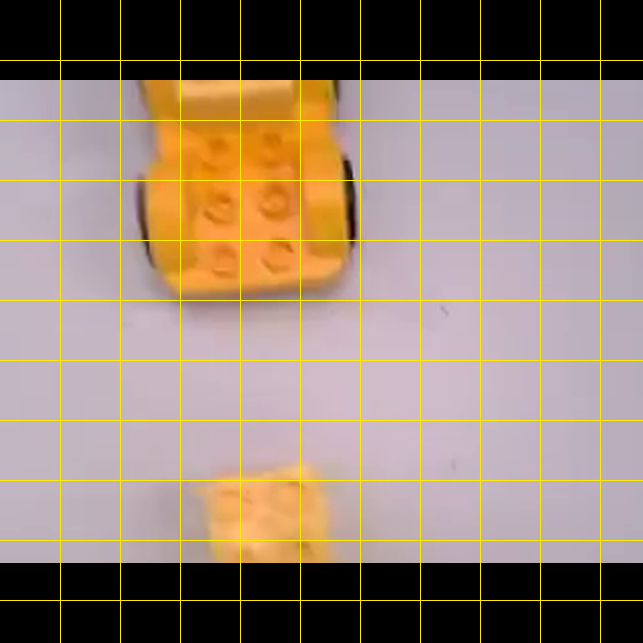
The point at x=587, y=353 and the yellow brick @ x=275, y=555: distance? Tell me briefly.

11.3cm

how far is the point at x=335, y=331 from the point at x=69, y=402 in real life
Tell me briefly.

Close to 8.5cm.

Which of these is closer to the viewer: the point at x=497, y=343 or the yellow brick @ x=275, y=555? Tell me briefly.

It's the yellow brick @ x=275, y=555.

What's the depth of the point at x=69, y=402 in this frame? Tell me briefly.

Close to 23.9cm.

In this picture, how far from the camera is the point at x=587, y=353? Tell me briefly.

Depth: 24.2cm.

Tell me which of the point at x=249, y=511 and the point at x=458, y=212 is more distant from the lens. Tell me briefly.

I think the point at x=458, y=212.

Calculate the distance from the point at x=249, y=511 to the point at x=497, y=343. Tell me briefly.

Estimated: 9.2cm.

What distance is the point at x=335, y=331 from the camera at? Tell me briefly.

Looks like 24.4cm.

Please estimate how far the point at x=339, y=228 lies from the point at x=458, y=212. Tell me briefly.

roughly 5.0cm

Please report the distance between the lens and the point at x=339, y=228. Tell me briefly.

22.2cm.

